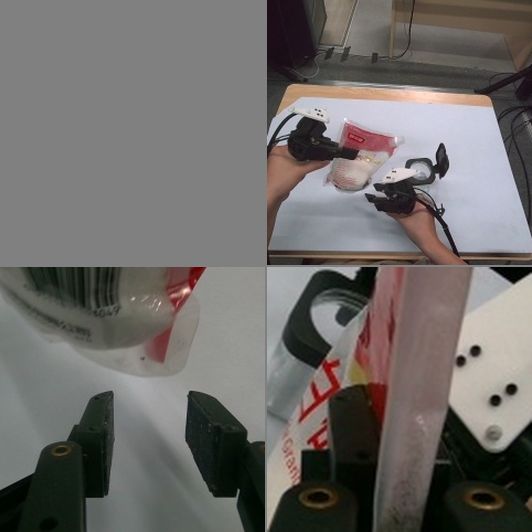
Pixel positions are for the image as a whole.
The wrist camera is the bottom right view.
Query: Compute the norm of the vector from the jar at pixel (x=308, y=342) to the pouch at pixel (x=411, y=377).
Options: 0.201 m | 0.851 m | 0.325 m | 0.526 m
Result: 0.201 m
Query: Camera distance of the pouch at pixel (x=411, y=377)?
Options: 0.162 m | 0.248 m | 0.106 m | 0.070 m
Result: 0.070 m
Query: How far into the scene is the jar at pixel (x=308, y=342), counting from the camera?
Options: 0.812 m | 0.556 m | 0.261 m | 0.381 m
Result: 0.261 m
Query: Quick one: pixel (x=325, y=293) or pixel (x=438, y=381), which is farther out from the camera?
Options: pixel (x=325, y=293) | pixel (x=438, y=381)
Result: pixel (x=325, y=293)
Query: Range to pixel (x=347, y=281)?
Options: 0.463 m | 1.064 m | 0.702 m | 0.306 m
Result: 0.306 m
Query: Depth reading at pixel (x=347, y=464)?
Options: 0.039 m | 0.018 m | 0.084 m | 0.182 m
Result: 0.084 m
